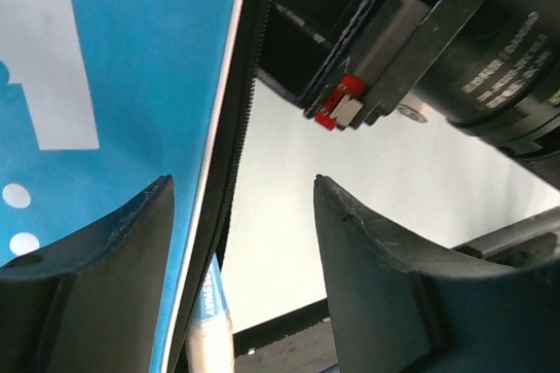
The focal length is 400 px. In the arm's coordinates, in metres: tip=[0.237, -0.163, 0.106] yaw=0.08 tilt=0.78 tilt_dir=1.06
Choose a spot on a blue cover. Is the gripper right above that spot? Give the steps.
Blue cover: at (75, 7)
Going straight down, the gripper lands at: (225, 168)
Gap right in the image: about -0.049 m
Gap up in the image: about 0.063 m
Image right, in the arm's axes = (cos(yaw), sin(yaw)) = (cos(0.08), sin(0.08)) = (0.997, 0.080)
Image up, in the arm's axes = (-sin(yaw), cos(yaw)) = (-0.080, 0.997)
Move = gap right * image right + gap up * image up = -0.049 * (0.997, 0.080) + 0.063 * (-0.080, 0.997) = (-0.054, 0.059) m
Target = tip + move = (0.237, -0.163) + (-0.054, 0.059) = (0.183, -0.104) m
Distance to move = sqrt((-0.054)^2 + 0.059^2) = 0.080 m
Lined up (within 0.02 m)? 0.080 >= 0.02, so no
